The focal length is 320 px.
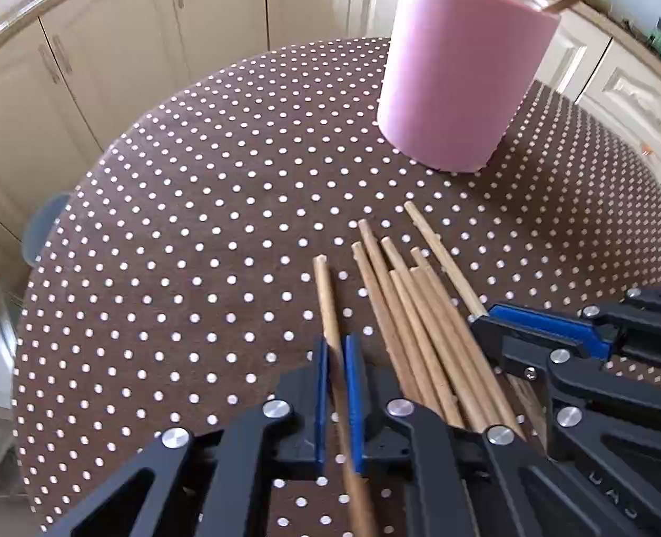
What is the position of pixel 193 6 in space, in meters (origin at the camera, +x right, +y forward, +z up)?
(-0.532, 0.853, 1.006)

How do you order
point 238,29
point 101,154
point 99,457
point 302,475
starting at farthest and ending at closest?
point 238,29, point 101,154, point 99,457, point 302,475

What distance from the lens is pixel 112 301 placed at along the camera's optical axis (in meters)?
0.148

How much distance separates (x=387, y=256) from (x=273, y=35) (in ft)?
5.278

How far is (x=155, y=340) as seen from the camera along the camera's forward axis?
0.464 feet

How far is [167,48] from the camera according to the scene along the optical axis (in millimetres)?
910

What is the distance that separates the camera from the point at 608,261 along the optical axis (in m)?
0.181

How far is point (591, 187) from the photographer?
0.214 m

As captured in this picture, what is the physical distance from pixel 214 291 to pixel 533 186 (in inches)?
9.01

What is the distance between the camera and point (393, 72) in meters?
0.172

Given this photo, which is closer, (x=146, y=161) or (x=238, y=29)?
(x=146, y=161)

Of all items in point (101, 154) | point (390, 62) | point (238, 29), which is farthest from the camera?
point (238, 29)

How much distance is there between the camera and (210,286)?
15.6 centimetres

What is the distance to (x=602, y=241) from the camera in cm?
18.8

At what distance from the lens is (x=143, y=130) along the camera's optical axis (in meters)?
0.204

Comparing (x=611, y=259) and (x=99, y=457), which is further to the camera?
(x=611, y=259)

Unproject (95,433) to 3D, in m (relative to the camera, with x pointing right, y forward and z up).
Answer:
(-0.119, 0.116, -0.084)

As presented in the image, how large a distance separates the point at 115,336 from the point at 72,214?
0.339 ft

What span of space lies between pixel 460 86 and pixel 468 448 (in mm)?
163

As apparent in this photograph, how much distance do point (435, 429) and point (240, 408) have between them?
9.0 cm

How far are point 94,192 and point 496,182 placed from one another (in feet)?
0.935

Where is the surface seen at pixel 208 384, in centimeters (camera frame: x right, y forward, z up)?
(-5.6, 13.5, -5.4)

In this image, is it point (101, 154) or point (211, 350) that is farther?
point (101, 154)
